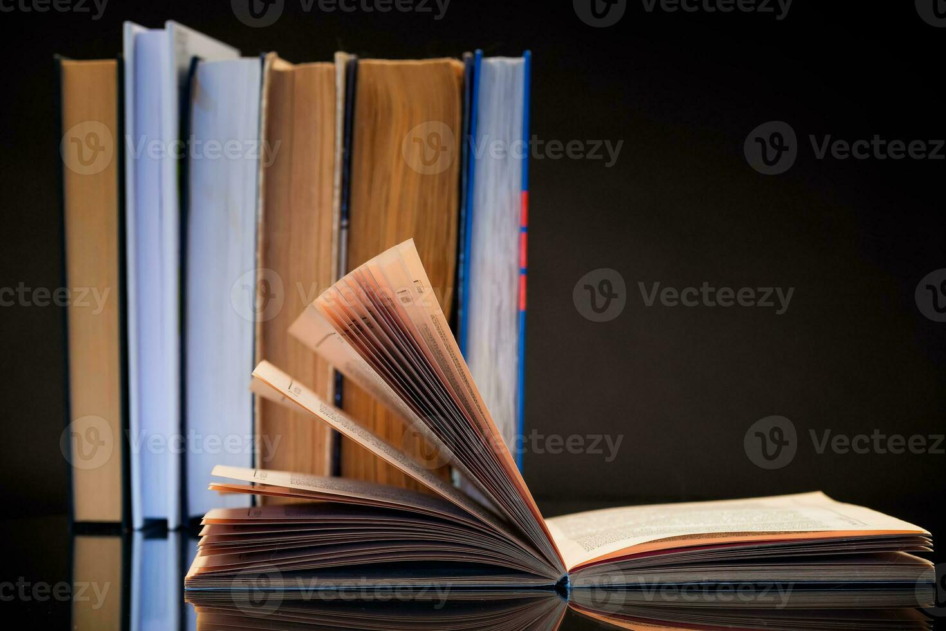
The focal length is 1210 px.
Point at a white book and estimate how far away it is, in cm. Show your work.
Location: (157, 256)
Opposite edges: (153, 517), (157, 29)
Size in pixels = √((157 - 153)² + (517 - 29)²) = 488 px
Physical size ≈ 22.3 cm
Distance from the camera = focal length × physical size / size in pixels = 1210 × 22.3 / 488 = 55.3 cm
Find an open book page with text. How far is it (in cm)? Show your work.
Location: (712, 524)
Opposite edges: (553, 536), (928, 532)
Size in pixels = √((928 - 553)² + (536 - 532)²) = 375 px
Physical size ≈ 15.4 cm
Distance from the camera = focal length × physical size / size in pixels = 1210 × 15.4 / 375 = 49.7 cm
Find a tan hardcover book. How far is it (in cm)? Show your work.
Location: (94, 286)
Opposite edges: (87, 64), (98, 517)
Size in pixels = √((98 - 87)² + (517 - 64)²) = 453 px
Physical size ≈ 20.9 cm
Distance from the camera = focal length × physical size / size in pixels = 1210 × 20.9 / 453 = 55.8 cm
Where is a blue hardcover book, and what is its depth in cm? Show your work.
Location: (495, 237)
Opposite edges: (495, 58), (520, 467)
Size in pixels = √((520 - 495)² + (467 - 58)²) = 410 px
Physical size ≈ 18.8 cm
Distance from the camera = focal length × physical size / size in pixels = 1210 × 18.8 / 410 = 55.5 cm
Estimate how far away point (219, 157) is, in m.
0.557
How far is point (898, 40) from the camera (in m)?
0.676
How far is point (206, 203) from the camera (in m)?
0.559
